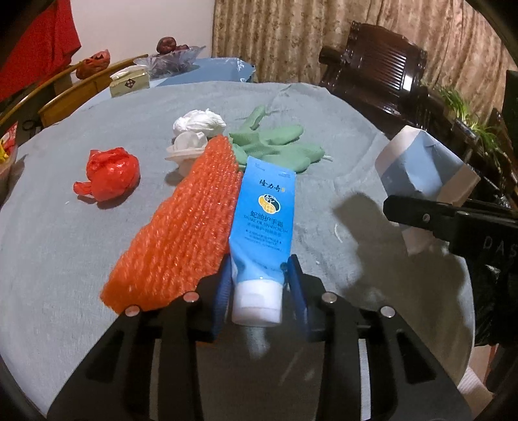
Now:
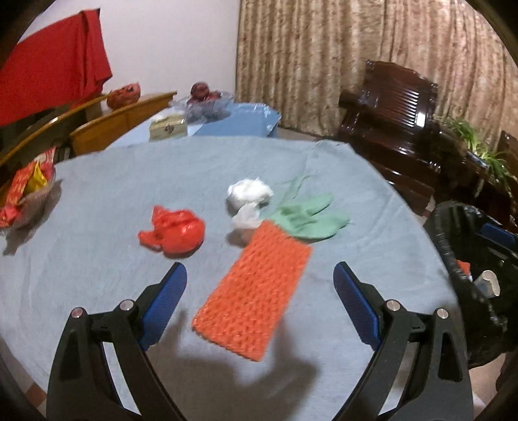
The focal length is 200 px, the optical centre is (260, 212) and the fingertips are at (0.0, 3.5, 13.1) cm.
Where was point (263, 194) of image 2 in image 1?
[212, 124]
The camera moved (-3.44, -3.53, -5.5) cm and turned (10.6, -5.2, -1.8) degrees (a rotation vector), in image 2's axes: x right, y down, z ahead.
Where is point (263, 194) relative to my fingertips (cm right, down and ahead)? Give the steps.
In image 1: (212, 124)
Lens distortion: too large to triangulate
Depth by eye: about 27.3 cm
Right of the camera = (x - centre x) * depth / focal length = (263 - 260) * 27.3 / 200 = 0.4 cm
Down from the camera = (y - centre y) * depth / focal length = (194 - 212) * 27.3 / 200 = -2.5 cm
Offset = (right, down, depth) - fingertips = (0.4, -2.5, 27.3) - (0.0, 3.5, 13.1) = (0.4, -6.0, 14.2) cm
If I closed now, would that point be between the fingertips? no
